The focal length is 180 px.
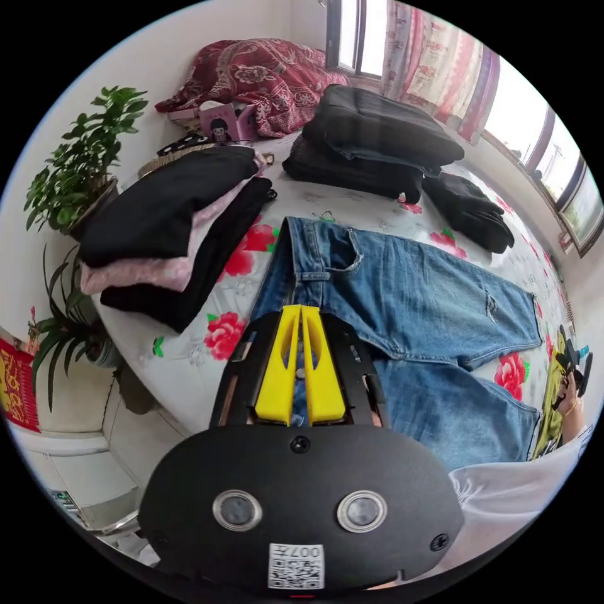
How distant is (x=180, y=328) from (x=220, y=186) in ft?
0.73

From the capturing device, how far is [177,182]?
0.15 meters

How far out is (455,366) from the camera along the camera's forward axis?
0.717ft

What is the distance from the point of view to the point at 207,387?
0.23m

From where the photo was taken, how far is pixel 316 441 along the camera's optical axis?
1.84 inches

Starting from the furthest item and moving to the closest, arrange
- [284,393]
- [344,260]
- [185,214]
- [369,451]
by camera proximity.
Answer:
1. [344,260]
2. [185,214]
3. [284,393]
4. [369,451]

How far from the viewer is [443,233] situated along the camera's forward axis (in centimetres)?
38.9

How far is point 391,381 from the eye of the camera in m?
0.23

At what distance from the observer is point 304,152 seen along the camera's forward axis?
367 mm

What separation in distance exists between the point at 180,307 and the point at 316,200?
0.38m

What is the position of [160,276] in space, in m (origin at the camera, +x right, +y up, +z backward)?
(-0.143, 0.031, -0.141)

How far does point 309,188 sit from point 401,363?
46.0 cm

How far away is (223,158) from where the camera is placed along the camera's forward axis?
0.19 m

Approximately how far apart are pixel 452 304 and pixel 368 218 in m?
0.27

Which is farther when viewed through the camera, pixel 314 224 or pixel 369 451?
pixel 314 224

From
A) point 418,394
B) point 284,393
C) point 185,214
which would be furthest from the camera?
point 418,394

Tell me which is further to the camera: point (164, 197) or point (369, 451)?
point (164, 197)

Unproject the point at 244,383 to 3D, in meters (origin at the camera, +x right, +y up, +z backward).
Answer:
(-0.026, -0.033, -0.070)

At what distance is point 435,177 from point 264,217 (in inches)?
20.78

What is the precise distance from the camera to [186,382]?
22.8 cm

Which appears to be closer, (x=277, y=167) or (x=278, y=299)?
(x=278, y=299)

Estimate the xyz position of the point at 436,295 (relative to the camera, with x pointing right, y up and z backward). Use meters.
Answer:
(0.269, 0.024, -0.300)

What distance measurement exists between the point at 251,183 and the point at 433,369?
478 millimetres
